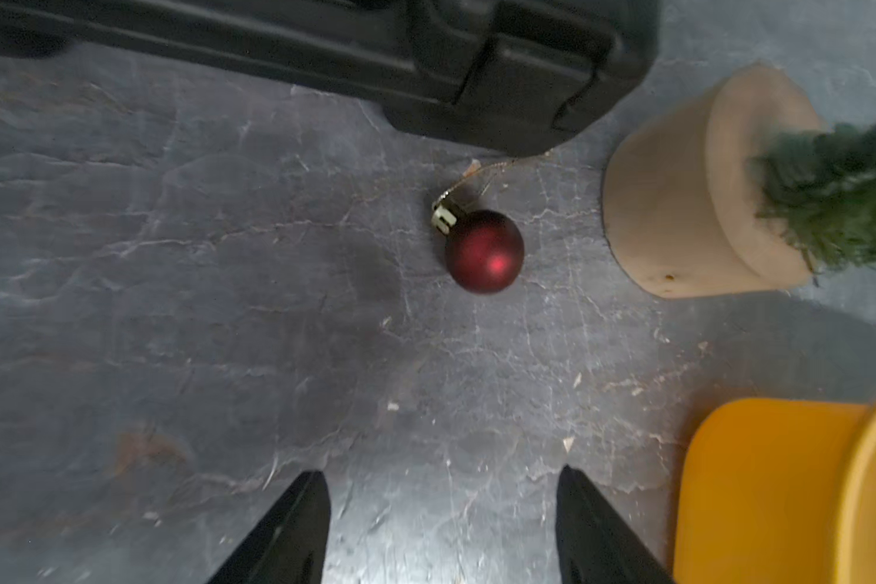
- As seen in the frame, should the yellow tub @ x=836, y=541 be carried up or down to reach the tiny dark red bauble?
= up
- Does the width of the tiny dark red bauble fall short of 0.015 m? True or false?
= False.
- With respect to the yellow tub @ x=836, y=541, is the tiny dark red bauble on the right or the left as seen in the photo?
= left
